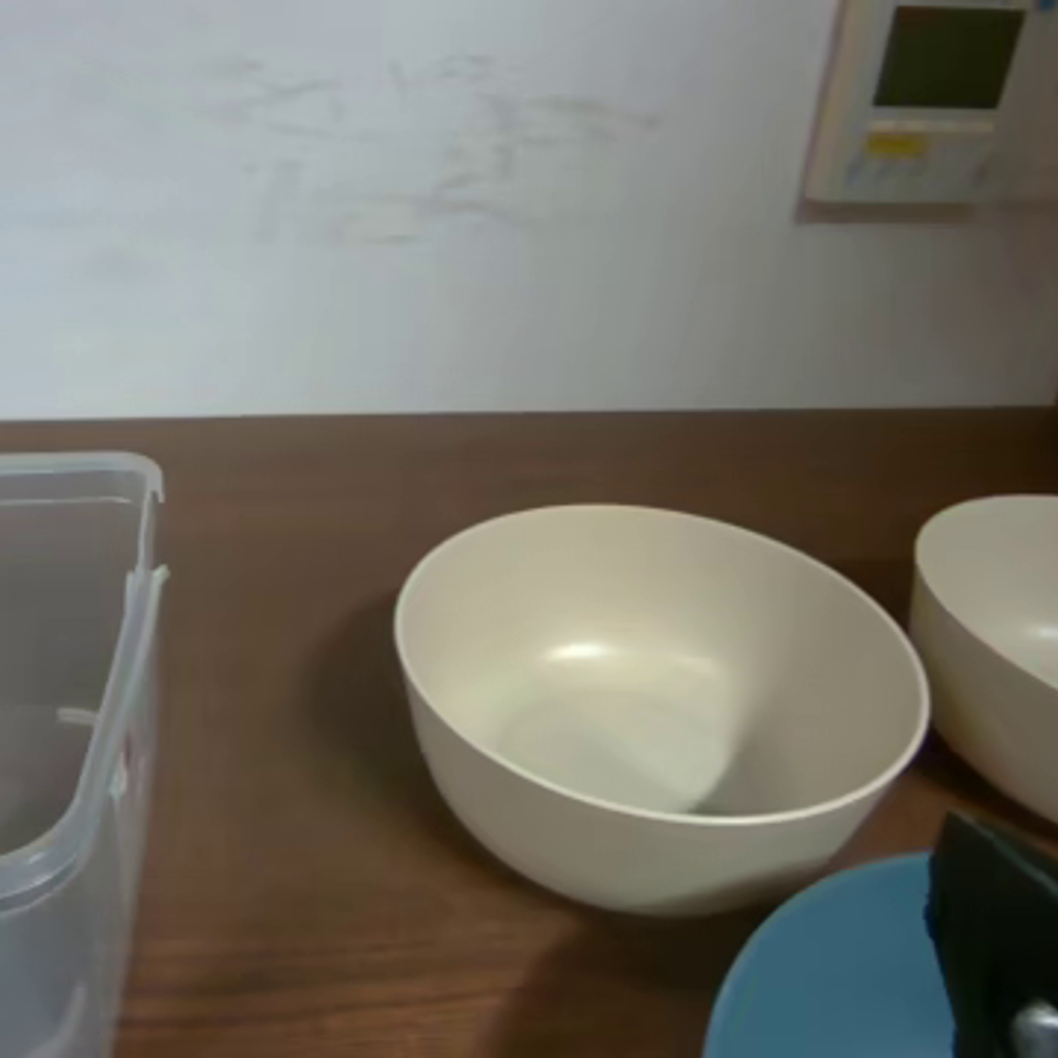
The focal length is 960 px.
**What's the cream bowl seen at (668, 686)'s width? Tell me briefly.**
roughly 15.0 cm

